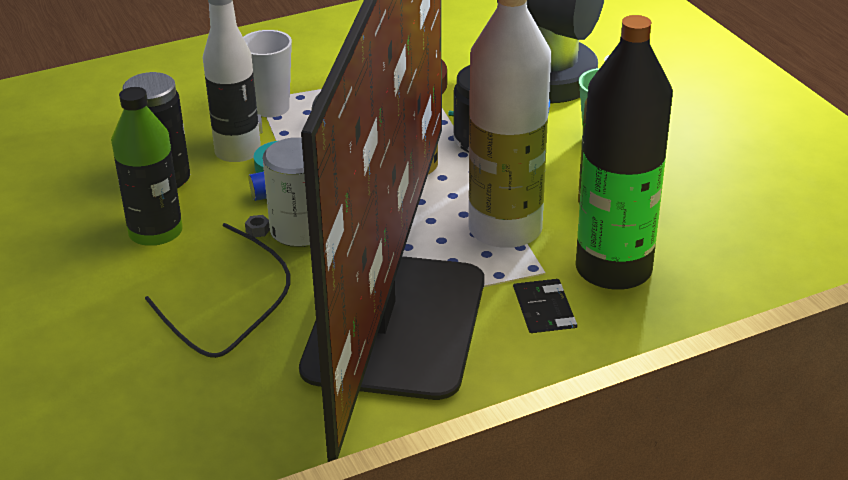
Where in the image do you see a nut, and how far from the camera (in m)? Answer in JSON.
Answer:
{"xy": [257, 226], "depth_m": 1.563}

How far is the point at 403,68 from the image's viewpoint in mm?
1305

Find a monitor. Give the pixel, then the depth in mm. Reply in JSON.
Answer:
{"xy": [371, 219], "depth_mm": 1218}

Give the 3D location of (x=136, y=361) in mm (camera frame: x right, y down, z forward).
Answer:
(-303, 128, 1396)

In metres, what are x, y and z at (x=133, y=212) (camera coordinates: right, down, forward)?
(-0.336, -0.032, 1.534)

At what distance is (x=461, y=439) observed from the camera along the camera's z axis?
96.8 cm

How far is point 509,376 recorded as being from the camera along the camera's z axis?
1370 millimetres

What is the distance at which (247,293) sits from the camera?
148.5cm

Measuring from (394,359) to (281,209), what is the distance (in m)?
0.25

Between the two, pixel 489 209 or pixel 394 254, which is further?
pixel 489 209

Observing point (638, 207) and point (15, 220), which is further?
point (15, 220)

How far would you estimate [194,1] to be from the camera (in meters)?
3.94

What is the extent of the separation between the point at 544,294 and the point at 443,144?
1.070 feet

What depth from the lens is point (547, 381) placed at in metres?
1.36

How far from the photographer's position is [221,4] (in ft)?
5.19

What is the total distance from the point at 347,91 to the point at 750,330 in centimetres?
37.5

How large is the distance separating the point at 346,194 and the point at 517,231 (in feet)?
1.52

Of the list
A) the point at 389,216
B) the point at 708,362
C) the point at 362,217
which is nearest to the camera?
the point at 708,362

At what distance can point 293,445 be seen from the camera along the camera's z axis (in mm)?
1296
